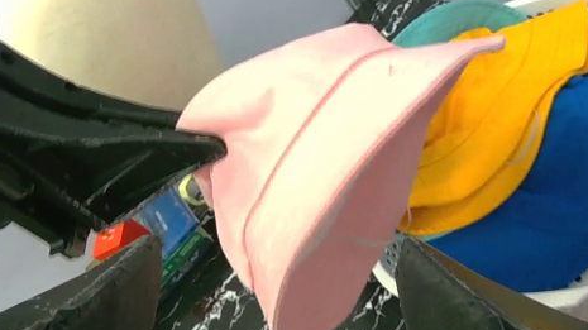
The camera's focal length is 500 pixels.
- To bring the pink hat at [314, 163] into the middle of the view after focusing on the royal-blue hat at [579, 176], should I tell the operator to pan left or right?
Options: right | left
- left
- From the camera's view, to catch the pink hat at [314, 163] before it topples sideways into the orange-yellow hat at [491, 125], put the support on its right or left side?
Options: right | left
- right
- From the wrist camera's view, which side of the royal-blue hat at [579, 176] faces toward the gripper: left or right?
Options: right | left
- left
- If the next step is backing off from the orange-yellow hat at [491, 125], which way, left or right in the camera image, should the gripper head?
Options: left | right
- left
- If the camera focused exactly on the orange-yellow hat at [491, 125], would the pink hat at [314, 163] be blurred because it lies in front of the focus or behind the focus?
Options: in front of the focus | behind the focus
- in front of the focus
